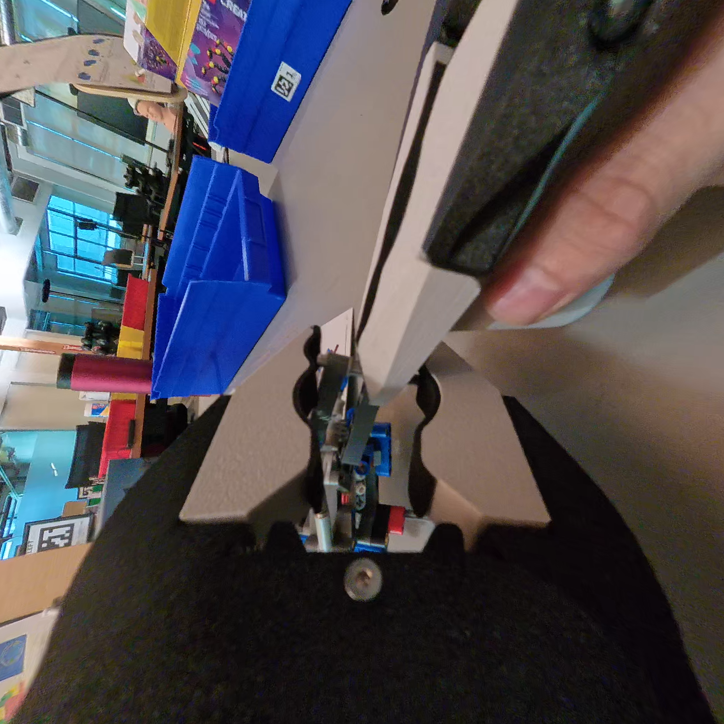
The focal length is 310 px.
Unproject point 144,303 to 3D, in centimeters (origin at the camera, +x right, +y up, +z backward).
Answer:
(-132.4, 35.5, -194.1)

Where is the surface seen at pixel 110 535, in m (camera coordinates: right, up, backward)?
(-0.047, -0.033, -0.060)

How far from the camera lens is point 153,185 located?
2.735 m

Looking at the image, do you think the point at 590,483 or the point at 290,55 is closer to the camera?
the point at 590,483

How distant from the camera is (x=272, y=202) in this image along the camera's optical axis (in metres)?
0.460

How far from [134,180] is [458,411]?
3643 millimetres

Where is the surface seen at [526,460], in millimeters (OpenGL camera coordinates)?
(39, -24, -74)

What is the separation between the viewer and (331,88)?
0.351 m

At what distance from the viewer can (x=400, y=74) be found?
253 mm

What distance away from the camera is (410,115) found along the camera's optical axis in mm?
96

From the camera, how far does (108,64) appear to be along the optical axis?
0.779 m

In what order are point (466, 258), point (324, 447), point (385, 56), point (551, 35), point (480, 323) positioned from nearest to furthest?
point (551, 35)
point (466, 258)
point (480, 323)
point (324, 447)
point (385, 56)

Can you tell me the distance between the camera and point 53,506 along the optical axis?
4.944 meters

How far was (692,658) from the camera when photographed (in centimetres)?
9.5

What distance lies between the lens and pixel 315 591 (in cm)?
4.8

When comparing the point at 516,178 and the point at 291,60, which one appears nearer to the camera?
the point at 516,178

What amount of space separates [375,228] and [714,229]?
0.196 metres

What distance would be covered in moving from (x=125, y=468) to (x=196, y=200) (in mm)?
361

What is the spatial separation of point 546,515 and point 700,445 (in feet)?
0.265

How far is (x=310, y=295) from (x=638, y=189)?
0.298 m

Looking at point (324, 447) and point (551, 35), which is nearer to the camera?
point (551, 35)

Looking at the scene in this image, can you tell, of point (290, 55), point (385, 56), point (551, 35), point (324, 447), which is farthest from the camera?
point (290, 55)

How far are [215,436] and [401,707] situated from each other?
0.065 metres
